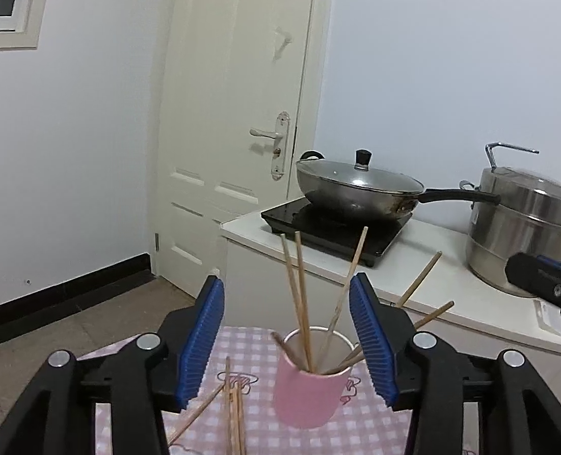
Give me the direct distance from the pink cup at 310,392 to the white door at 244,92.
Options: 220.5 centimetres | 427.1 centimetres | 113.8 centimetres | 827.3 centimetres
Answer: 113.8 centimetres
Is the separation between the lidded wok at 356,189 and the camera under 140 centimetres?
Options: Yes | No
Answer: Yes
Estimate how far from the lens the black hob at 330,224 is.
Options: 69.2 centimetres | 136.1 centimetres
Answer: 69.2 centimetres
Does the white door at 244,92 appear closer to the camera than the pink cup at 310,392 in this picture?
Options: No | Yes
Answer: No
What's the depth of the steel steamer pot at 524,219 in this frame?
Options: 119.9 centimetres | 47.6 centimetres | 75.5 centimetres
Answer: 47.6 centimetres
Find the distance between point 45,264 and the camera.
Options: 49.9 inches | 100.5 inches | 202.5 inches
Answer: 49.9 inches
